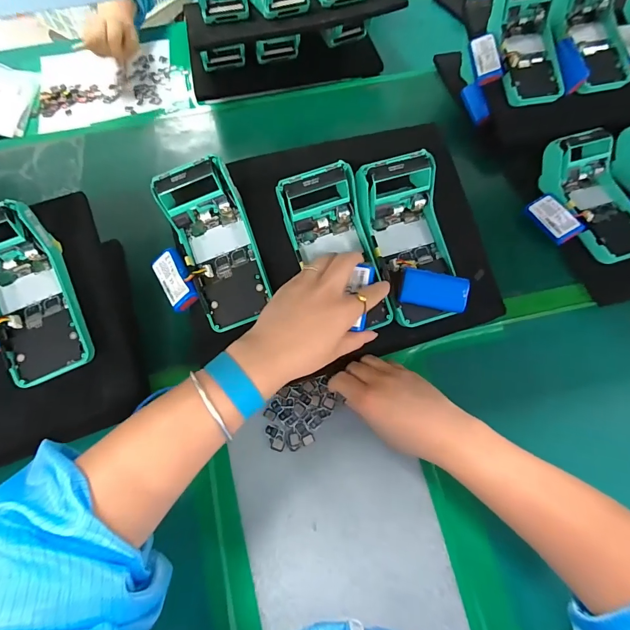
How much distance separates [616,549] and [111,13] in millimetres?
887

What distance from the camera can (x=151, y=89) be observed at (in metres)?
0.642

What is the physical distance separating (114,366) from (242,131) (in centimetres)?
44.0

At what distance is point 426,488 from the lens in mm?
380

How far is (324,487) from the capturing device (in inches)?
14.88

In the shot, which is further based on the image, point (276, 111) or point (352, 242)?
point (276, 111)

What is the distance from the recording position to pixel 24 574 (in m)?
0.189

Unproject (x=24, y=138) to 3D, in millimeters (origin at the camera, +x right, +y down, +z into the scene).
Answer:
(-493, -299, 584)

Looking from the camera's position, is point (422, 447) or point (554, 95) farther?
point (554, 95)

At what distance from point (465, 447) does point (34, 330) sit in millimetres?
424

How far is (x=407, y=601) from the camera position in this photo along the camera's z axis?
0.336 metres

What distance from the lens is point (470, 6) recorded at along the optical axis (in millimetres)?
546

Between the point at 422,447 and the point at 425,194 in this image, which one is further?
the point at 425,194

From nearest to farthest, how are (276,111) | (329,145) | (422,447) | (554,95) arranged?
(422,447), (329,145), (554,95), (276,111)

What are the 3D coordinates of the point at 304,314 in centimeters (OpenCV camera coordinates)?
(-0.9, 0.0, 30.3)

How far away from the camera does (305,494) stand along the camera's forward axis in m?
0.375

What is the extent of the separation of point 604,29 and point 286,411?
0.722 metres

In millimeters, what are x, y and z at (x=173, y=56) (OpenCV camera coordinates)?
(-276, -503, 683)

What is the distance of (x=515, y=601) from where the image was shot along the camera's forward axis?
341 mm

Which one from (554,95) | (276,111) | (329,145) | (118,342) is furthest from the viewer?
(276,111)

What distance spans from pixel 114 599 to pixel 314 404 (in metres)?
0.244

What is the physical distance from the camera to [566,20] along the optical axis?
1.746 feet

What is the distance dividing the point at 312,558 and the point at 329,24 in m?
0.730
